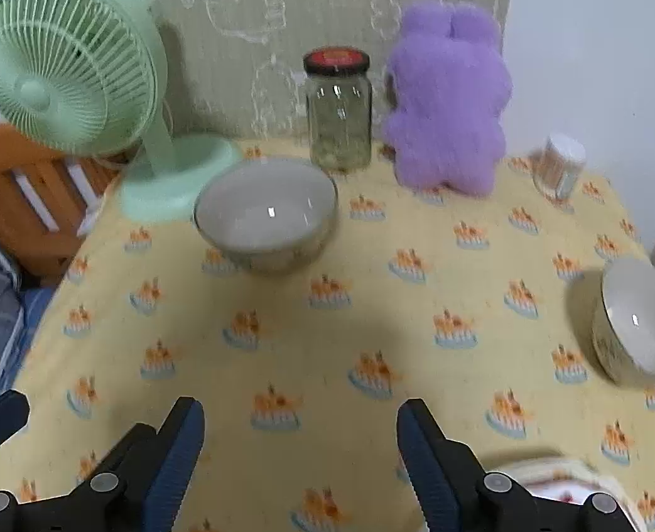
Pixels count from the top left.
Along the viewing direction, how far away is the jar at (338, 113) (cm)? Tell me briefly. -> Depth: 39 cm.
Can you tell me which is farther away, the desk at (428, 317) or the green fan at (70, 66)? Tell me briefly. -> The desk is deeper.
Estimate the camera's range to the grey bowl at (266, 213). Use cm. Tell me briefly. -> 37 cm or so.
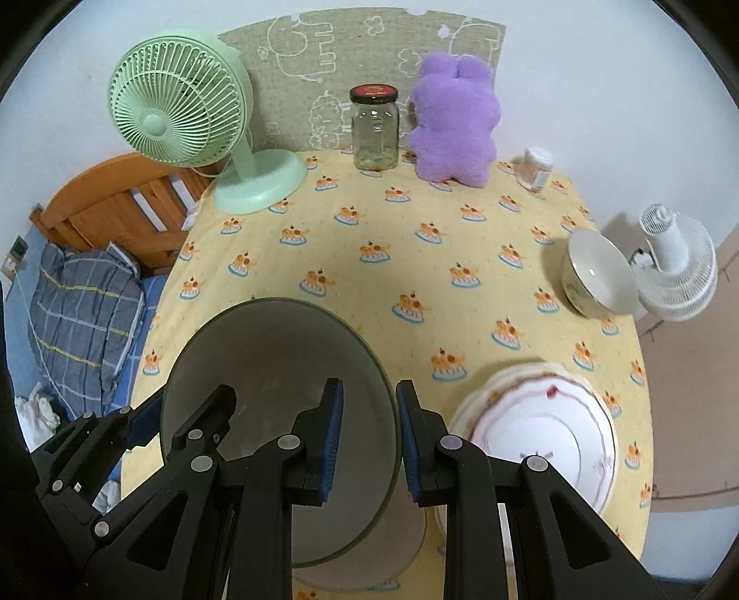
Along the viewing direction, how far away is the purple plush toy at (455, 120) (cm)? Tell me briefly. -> Depth: 32 cm.
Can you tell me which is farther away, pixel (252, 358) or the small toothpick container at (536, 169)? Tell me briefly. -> The small toothpick container at (536, 169) is deeper.
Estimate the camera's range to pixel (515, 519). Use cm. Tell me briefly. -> 6 cm or so.
